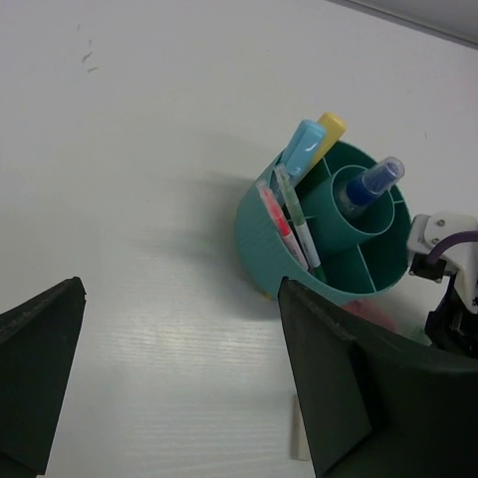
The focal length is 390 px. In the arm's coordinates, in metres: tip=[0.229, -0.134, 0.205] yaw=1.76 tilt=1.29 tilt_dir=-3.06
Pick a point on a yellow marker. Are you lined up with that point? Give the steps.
Yellow marker: pixel (330, 121)
Where the gripper would land if lowered vertically: (106, 351)
Error right in the picture ≈ 0.148 m
Error up in the picture ≈ 0.172 m
Picture right, in the arm's axes = (cos(yaw), sin(yaw)) = (cos(1.76), sin(1.76)) = (-0.188, 0.982)
Picture up, in the arm's axes = (-sin(yaw), cos(yaw)) = (-0.982, -0.188)
Move = error right * picture right + error up * picture up = 0.148 * (-0.188, 0.982) + 0.172 * (-0.982, -0.188) = (-0.197, 0.113) m
New position = tip + move = (0.229, -0.134) + (-0.197, 0.113) = (0.032, -0.021) m
Length of the move = sqrt((-0.197)^2 + 0.113^2) = 0.227 m
Lined up (within 0.02 m)? 0.227 >= 0.02, so no
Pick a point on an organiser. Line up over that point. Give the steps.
Organiser: pixel (371, 236)
Where the gripper would land if lowered vertically: (106, 351)
Error right in the picture ≈ 0.181 m
Error up in the picture ≈ 0.078 m
Picture right, in the arm's axes = (cos(yaw), sin(yaw)) = (cos(1.76), sin(1.76)) = (-0.188, 0.982)
Picture up, in the arm's axes = (-sin(yaw), cos(yaw)) = (-0.982, -0.188)
Move = error right * picture right + error up * picture up = 0.181 * (-0.188, 0.982) + 0.078 * (-0.982, -0.188) = (-0.111, 0.163) m
New position = tip + move = (0.229, -0.134) + (-0.111, 0.163) = (0.118, 0.029) m
Length of the move = sqrt((-0.111)^2 + 0.163^2) = 0.197 m
Lined up before moving (within 0.02 m)? 0.197 >= 0.02, so no
